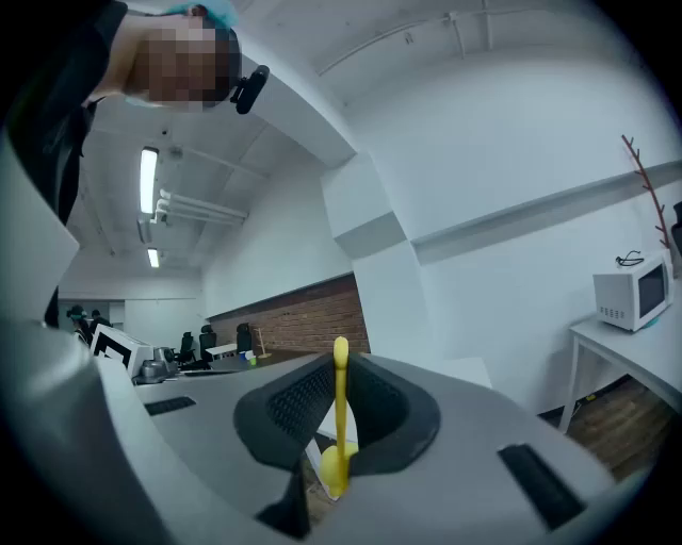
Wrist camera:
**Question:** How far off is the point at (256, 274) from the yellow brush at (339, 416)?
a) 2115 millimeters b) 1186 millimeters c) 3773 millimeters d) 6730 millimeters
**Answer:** a)

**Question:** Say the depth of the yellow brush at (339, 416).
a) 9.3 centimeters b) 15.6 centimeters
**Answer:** a)

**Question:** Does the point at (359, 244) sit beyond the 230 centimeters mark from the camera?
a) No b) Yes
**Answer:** a)

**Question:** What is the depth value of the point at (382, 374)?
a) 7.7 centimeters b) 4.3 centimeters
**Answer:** a)

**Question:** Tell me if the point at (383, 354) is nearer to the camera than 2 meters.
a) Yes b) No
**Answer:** a)

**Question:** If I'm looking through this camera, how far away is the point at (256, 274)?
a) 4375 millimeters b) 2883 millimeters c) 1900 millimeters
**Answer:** c)

